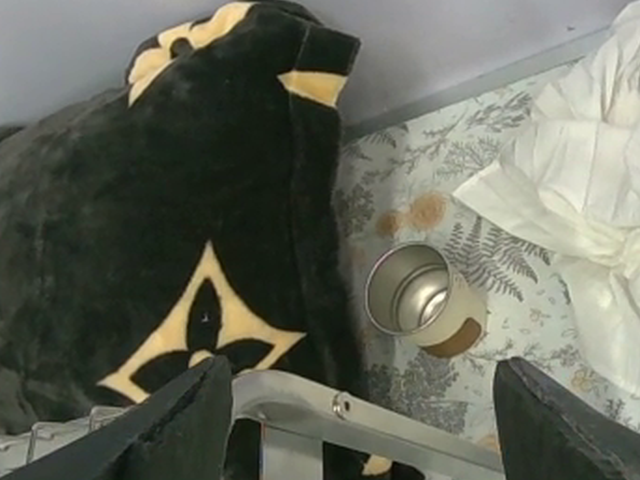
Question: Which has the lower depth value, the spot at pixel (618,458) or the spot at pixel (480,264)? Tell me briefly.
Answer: The spot at pixel (618,458), I think.

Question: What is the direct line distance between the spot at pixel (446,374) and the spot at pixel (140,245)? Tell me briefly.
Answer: They're about 26.9 cm apart.

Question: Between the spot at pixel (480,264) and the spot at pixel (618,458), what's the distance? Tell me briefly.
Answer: Looks like 55.7 cm.

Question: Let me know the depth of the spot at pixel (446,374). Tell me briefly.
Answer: It's roughly 60.8 cm from the lens.

